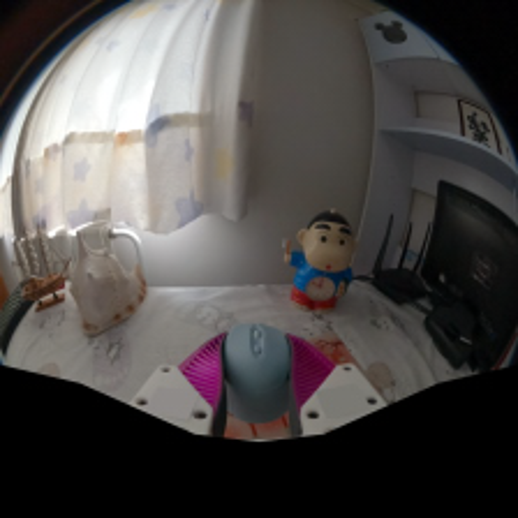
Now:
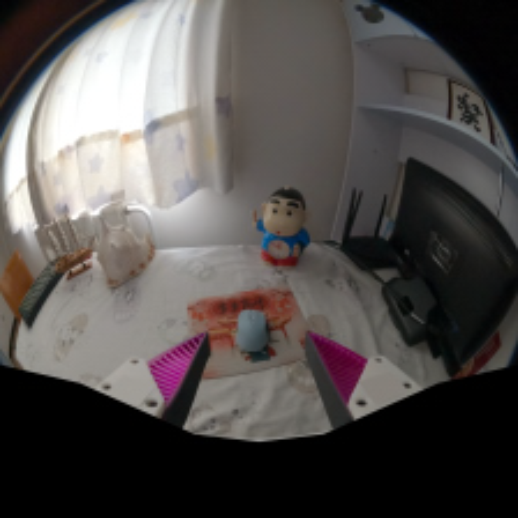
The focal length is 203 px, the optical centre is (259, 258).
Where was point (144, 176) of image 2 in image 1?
[138, 191]
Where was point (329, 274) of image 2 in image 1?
[371, 313]
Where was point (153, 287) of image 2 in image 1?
[149, 342]
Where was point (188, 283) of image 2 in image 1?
[200, 337]
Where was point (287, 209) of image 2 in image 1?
[340, 236]
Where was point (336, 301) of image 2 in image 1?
[388, 343]
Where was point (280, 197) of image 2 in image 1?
[329, 222]
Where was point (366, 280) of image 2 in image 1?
[407, 315]
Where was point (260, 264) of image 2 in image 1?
[292, 309]
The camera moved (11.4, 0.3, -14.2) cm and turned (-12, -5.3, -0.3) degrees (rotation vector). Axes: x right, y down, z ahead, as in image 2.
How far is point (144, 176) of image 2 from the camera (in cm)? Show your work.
Match in image 1: (138, 191)
Lens distortion: too large to triangulate
Depth ~ 59.4 cm
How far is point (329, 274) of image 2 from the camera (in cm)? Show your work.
Match in image 1: (371, 313)
Lens distortion: too large to triangulate
Depth ~ 56.6 cm
